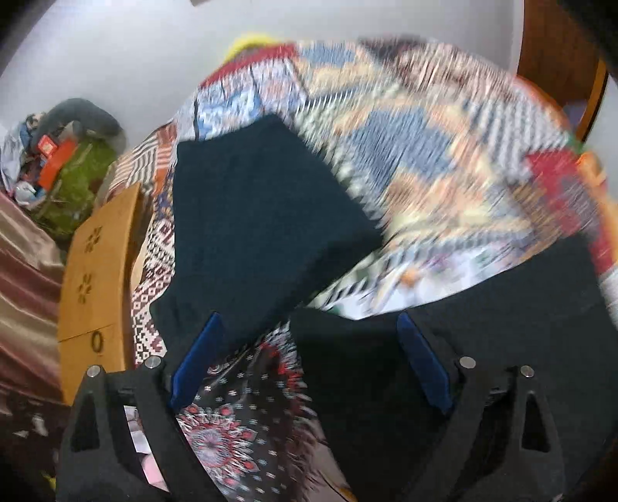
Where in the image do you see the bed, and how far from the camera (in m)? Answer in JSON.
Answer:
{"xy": [444, 154], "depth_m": 0.195}

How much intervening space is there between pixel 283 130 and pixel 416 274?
0.901 feet

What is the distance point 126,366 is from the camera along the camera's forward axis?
0.26 meters

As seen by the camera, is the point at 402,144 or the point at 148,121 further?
the point at 148,121

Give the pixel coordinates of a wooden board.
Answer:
(97, 277)

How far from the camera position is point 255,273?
20.8 centimetres

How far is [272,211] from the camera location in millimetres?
230

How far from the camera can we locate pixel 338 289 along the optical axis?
0.575 ft

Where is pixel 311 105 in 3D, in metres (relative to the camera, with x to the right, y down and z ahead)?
(0.001, -0.250, 0.360)

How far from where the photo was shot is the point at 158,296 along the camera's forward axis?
0.796ft

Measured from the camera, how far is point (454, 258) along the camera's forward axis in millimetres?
137

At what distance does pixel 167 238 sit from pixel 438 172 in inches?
14.21

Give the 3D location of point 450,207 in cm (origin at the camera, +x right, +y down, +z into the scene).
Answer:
(10.8, -3.2, 15.9)

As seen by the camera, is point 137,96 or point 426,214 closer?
point 426,214

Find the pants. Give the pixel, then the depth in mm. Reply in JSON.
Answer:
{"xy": [251, 216], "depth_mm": 246}

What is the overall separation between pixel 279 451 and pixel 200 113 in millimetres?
544

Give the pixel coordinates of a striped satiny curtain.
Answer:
(23, 270)

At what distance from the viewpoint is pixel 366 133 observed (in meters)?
0.23

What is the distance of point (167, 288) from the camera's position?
0.808 feet

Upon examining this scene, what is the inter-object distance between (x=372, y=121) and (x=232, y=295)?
0.773ft

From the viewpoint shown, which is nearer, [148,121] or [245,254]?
[245,254]
